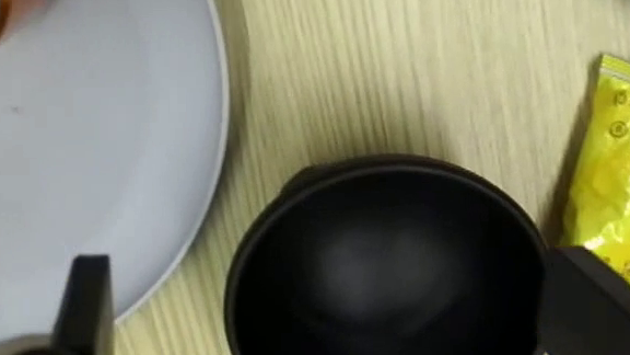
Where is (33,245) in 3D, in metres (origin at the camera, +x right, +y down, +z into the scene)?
(-0.127, 0.031, 0.345)

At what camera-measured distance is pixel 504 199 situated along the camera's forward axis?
293 mm

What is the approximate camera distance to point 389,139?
348mm

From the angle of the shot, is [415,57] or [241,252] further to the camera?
[415,57]

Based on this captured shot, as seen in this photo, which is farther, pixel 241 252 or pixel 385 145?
pixel 385 145

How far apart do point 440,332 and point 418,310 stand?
0.013 metres

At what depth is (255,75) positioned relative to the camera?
0.332m

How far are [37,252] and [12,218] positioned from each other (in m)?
0.019

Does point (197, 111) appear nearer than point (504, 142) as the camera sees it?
Yes

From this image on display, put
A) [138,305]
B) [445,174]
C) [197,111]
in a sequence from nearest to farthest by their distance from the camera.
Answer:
1. [445,174]
2. [197,111]
3. [138,305]

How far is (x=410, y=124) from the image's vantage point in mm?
346

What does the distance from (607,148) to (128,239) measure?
199 mm

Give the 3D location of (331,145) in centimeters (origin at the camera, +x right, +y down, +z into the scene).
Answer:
(0.6, -1.4, 34.6)

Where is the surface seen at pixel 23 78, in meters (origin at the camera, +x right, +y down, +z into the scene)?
(-0.121, -0.041, 0.318)

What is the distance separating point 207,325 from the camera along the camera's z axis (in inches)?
14.67

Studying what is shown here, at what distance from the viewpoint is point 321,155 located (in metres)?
0.347

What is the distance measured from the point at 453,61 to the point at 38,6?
0.166 metres

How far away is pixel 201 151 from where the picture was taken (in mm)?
329

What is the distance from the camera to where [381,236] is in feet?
1.145

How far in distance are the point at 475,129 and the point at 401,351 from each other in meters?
0.100

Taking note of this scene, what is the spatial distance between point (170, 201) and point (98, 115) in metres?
0.047

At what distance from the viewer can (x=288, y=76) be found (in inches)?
13.12

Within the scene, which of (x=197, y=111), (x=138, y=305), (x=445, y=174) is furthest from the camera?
(x=138, y=305)
